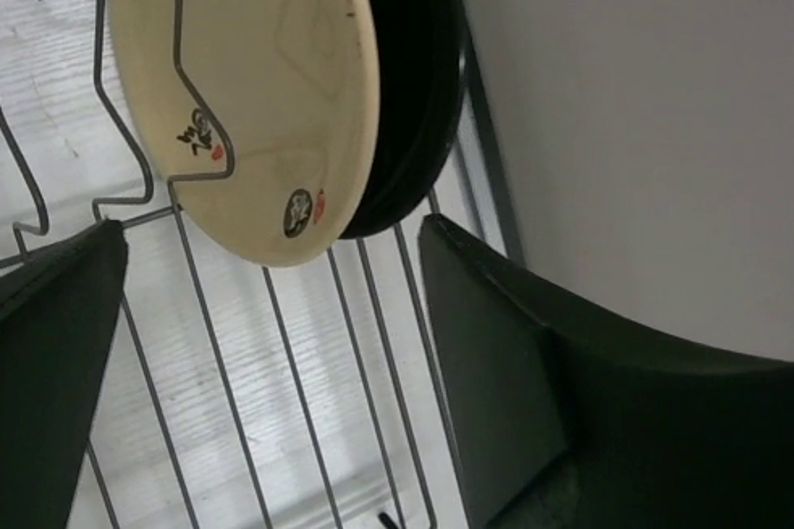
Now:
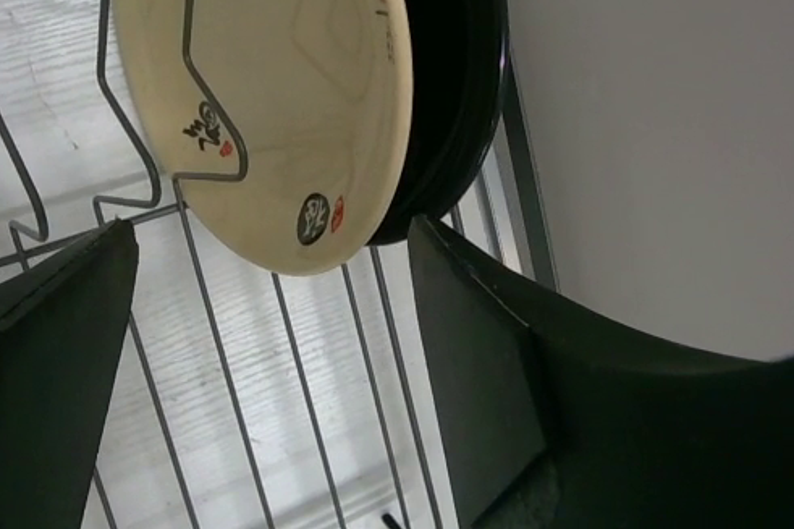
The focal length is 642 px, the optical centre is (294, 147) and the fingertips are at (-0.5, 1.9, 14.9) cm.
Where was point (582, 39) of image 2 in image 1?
[552, 41]
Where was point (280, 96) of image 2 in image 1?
[265, 99]
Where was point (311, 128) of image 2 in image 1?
[293, 128]
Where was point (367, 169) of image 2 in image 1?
[343, 160]
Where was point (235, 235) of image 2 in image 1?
[224, 230]
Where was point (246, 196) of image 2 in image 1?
[235, 195]
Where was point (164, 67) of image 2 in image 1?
[158, 78]
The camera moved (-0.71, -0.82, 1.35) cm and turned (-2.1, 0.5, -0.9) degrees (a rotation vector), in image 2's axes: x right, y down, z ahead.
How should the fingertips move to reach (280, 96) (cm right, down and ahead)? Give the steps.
Match in image 1: (265, 99)
Lens distortion: small
With the camera's turn undone = (265, 99) rotated by (2.1, -0.5, 0.9) degrees = (260, 75)
Shift in y = 75 − 96 = -21 px
Pixels from centre = 75 − 147 = -72 px
Depth = (focal length × move down − pixels from centre × move ahead) / shift = (642 × (-0.82) − (-72) × 1.35) / (-21) = (-526.44 − (-97.2)) / (-21) = -429.24 / (-21) = 20.4 cm
Right of the camera = (x − centre x) × depth / focal length = (280 − 294) × 20.4 / 642 = -0.4 cm
Down from the camera = (y − centre y) × depth / focal length = (96 − 147) × 20.4 / 642 = -1.6 cm
From the fingertips = (right, down, depth) − fingertips = (-0.4, -1.6, 20.4) − (-0.5, 1.9, 14.9) = (0.1, -3.5, 5.5) cm
Would closing now pinch that exact spot? no
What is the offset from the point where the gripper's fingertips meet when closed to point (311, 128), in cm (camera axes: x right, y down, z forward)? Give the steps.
Match in image 1: (293, 128)
Lens distortion: small
With the camera's turn undone = (293, 128) rotated by (2.1, -0.5, 0.9) degrees = (288, 104)
Shift in y = 104 − 128 = -24 px
Pixels from centre = 104 − 147 = -43 px
Depth = (focal length × move down − pixels from centre × move ahead) / shift = (642 × (-0.82) − (-43) × 1.35) / (-24) = (-526.44 − (-58.05)) / (-24) = -468.39 / (-24) = 19.5 cm
Right of the camera = (x − centre x) × depth / focal length = (311 − 294) × 19.5 / 642 = 0.5 cm
Down from the camera = (y − centre y) × depth / focal length = (128 − 147) × 19.5 / 642 = -0.6 cm
From the fingertips = (right, down, depth) − fingertips = (0.5, -0.6, 19.5) − (-0.5, 1.9, 14.9) = (1.0, -2.5, 4.6) cm
Would closing now pinch that exact spot? no
